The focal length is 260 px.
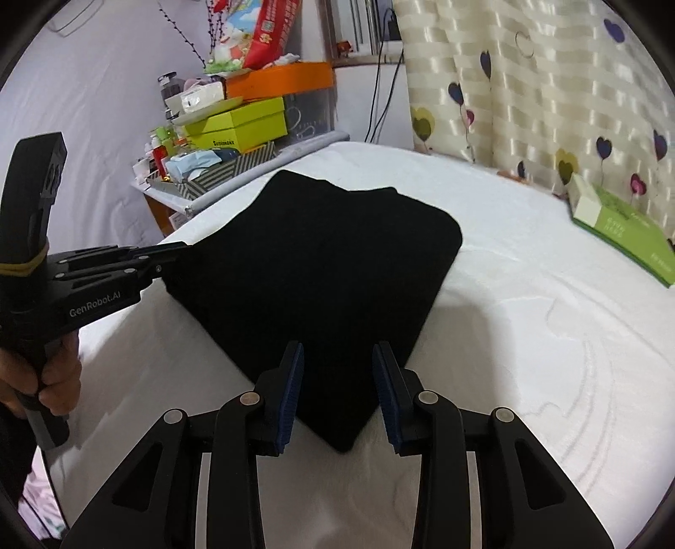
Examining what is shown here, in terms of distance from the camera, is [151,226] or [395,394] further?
[151,226]

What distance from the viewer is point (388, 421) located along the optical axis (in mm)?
78

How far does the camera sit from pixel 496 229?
24.3 centimetres

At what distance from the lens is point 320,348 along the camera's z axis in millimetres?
149

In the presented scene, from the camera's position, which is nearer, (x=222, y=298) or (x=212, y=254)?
(x=222, y=298)

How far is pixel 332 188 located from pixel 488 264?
0.166 metres

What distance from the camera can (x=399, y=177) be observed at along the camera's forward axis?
0.347 m

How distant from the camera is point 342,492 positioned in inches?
4.06

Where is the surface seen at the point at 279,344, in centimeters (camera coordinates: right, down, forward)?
(-3.4, 3.7, 15.3)

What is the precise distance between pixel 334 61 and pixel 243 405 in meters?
0.789

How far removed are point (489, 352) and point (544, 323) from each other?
6.4cm

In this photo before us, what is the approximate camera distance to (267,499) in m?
0.101

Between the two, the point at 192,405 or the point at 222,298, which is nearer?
the point at 192,405

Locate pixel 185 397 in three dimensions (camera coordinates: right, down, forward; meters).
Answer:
(-0.103, 0.078, 0.146)

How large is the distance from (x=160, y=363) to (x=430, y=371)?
0.197 metres

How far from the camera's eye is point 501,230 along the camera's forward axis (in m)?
0.241

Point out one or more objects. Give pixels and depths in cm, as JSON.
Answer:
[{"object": "pants", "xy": [317, 262], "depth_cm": 18.9}]

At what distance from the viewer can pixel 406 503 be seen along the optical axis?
0.309 ft
